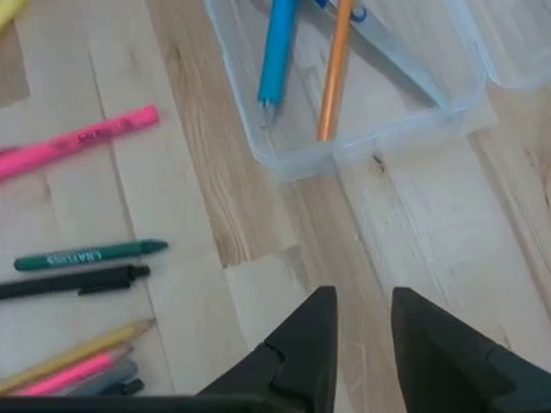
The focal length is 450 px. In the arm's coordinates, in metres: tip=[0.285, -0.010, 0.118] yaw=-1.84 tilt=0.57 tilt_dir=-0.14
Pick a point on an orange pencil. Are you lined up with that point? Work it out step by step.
Orange pencil: pixel (337, 58)
Going straight down, the gripper lands at: (362, 315)
Gap right in the image ~ -0.013 m
Gap up in the image ~ 0.148 m
Image right, in the arm's axes = (cos(yaw), sin(yaw)) = (cos(-1.84), sin(-1.84)) = (-0.266, -0.964)
Image up, in the arm's axes = (-sin(yaw), cos(yaw)) = (0.964, -0.266)
Move = gap right * image right + gap up * image up = -0.013 * (-0.266, -0.964) + 0.148 * (0.964, -0.266) = (0.146, -0.027) m
Goal = tip + move = (0.285, -0.010) + (0.146, -0.027) = (0.431, -0.037) m
Distance to move = sqrt(0.146**2 + (-0.027)**2) = 0.148 m
Lined up (within 0.02 m)? 0.148 >= 0.02, so no
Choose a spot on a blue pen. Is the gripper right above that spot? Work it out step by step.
Blue pen: pixel (279, 37)
Going straight down, the gripper lands at: (362, 315)
Gap right in the image ~ -0.047 m
Gap up in the image ~ 0.159 m
Image right, in the arm's axes = (cos(yaw), sin(yaw)) = (cos(-1.84), sin(-1.84)) = (-0.266, -0.964)
Image up, in the arm's axes = (-sin(yaw), cos(yaw)) = (0.964, -0.266)
Move = gap right * image right + gap up * image up = -0.047 * (-0.266, -0.964) + 0.159 * (0.964, -0.266) = (0.166, 0.003) m
Goal = tip + move = (0.285, -0.010) + (0.166, 0.003) = (0.451, -0.007) m
Distance to move = sqrt(0.166**2 + 0.003**2) = 0.166 m
Lined up (within 0.02 m)? 0.166 >= 0.02, so no
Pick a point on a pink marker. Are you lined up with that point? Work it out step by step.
Pink marker: pixel (53, 151)
Going straight down, the gripper lands at: (362, 315)
Gap right in the image ~ -0.183 m
Gap up in the image ~ 0.094 m
Image right, in the arm's axes = (cos(yaw), sin(yaw)) = (cos(-1.84), sin(-1.84)) = (-0.266, -0.964)
Image up, in the arm's axes = (-sin(yaw), cos(yaw)) = (0.964, -0.266)
Move = gap right * image right + gap up * image up = -0.183 * (-0.266, -0.964) + 0.094 * (0.964, -0.266) = (0.139, 0.151) m
Goal = tip + move = (0.285, -0.010) + (0.139, 0.151) = (0.424, 0.141) m
Distance to move = sqrt(0.139**2 + 0.151**2) = 0.205 m
Lined up (within 0.02 m)? 0.205 >= 0.02, so no
